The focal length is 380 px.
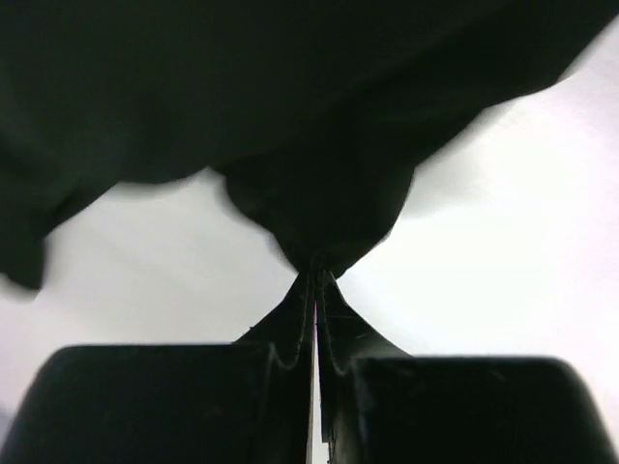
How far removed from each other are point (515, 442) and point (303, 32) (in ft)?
0.477

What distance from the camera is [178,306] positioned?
9.29 inches

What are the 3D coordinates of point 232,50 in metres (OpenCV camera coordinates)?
(-0.032, -0.072, 0.149)

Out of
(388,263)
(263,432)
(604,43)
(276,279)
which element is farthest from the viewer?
(276,279)

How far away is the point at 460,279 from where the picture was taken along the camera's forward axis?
0.583ft

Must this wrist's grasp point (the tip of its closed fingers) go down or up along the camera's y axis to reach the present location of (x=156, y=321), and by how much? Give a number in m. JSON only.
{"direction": "down", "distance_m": 0.039}

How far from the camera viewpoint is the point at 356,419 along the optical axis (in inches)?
1.30

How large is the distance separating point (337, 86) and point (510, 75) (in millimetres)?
63

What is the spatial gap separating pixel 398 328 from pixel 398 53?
0.433 feet

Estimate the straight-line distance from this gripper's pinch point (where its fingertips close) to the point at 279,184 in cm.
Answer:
4.9

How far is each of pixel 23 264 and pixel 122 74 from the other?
16.9 cm

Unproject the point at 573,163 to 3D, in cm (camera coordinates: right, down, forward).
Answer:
(10.0, -2.6, 14.4)

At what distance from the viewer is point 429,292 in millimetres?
185

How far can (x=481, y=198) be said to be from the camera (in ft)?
0.521

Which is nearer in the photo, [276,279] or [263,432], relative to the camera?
[263,432]

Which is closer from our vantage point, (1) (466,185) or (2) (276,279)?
(1) (466,185)

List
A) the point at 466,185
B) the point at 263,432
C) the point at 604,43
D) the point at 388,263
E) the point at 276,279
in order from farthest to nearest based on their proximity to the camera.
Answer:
the point at 276,279, the point at 388,263, the point at 466,185, the point at 604,43, the point at 263,432

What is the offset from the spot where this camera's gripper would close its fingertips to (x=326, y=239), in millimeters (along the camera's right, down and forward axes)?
(4, -16, 23)

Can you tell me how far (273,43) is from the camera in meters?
0.144

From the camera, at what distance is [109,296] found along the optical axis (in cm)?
24.9

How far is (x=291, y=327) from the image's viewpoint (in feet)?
0.294

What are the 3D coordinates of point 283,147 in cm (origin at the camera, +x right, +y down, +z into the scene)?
(-1.3, -3.7, 16.5)

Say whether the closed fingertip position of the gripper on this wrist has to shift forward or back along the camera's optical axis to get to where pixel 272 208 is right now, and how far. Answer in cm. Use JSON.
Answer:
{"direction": "forward", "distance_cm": 2.4}

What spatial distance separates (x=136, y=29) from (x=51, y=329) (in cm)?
24.2

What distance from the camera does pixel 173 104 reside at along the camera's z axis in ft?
0.545

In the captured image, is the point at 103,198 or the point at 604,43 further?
the point at 103,198

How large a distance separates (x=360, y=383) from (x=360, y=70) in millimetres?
133
